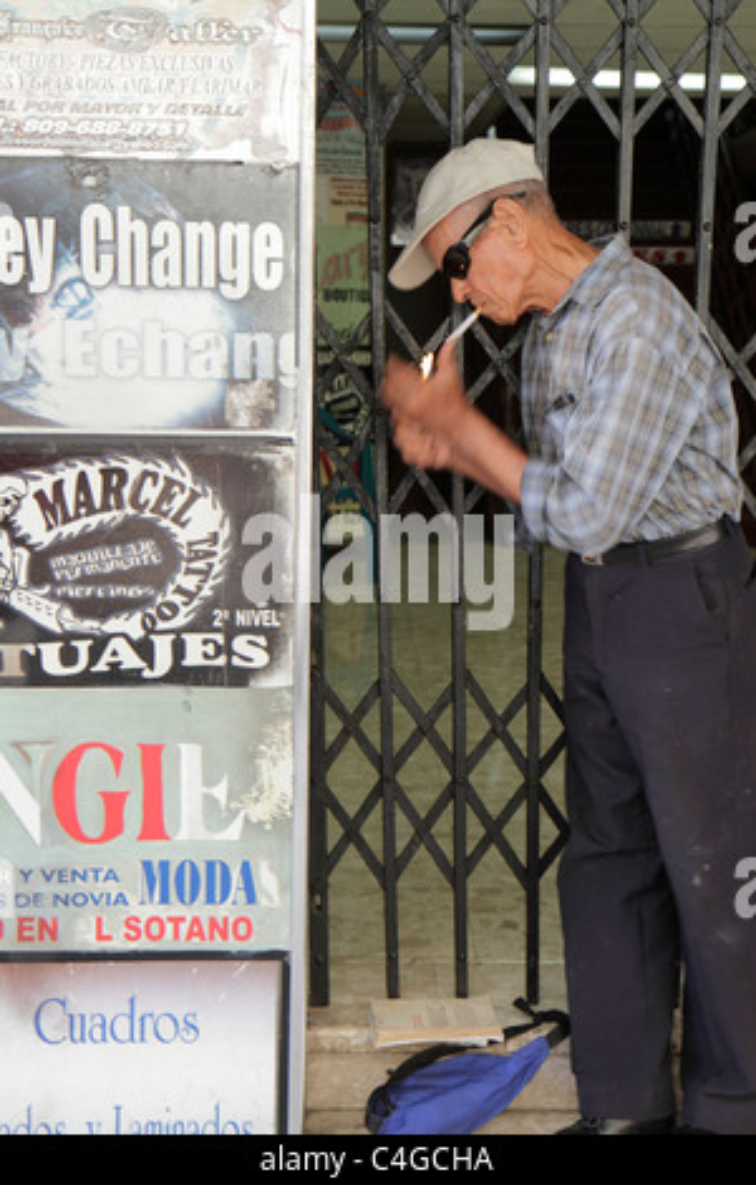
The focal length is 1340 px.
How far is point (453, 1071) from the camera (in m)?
2.502
